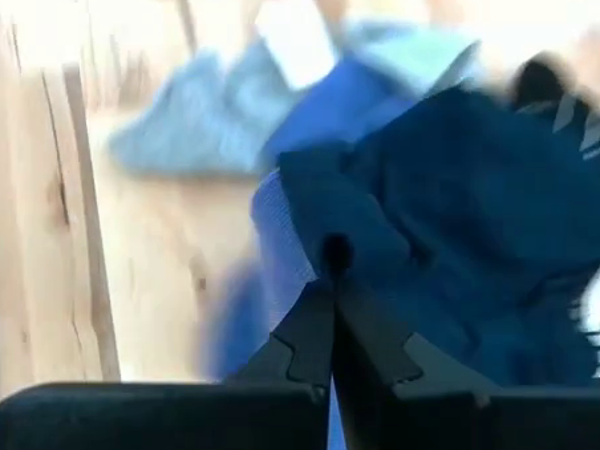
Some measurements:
Question: In this picture, how far from the camera is the spot at pixel (292, 317)?
Answer: roughly 7.9 centimetres

Question: From this vantage point, how far off is the spot at pixel (355, 397)?
Answer: roughly 7.8 centimetres

Question: How far is the spot at pixel (52, 93) from me, looking through this camera?
Answer: roughly 24.7 centimetres

Question: I want to know how far the spot at pixel (501, 309) is from the camera.
Answer: roughly 22.3 centimetres

Question: From the camera's point of view, which is nearer: the spot at pixel (214, 53) or the spot at pixel (278, 392)?
Answer: the spot at pixel (278, 392)

Question: Along the viewing direction, how far away is the spot at pixel (319, 104)?
Answer: roughly 24.3 centimetres

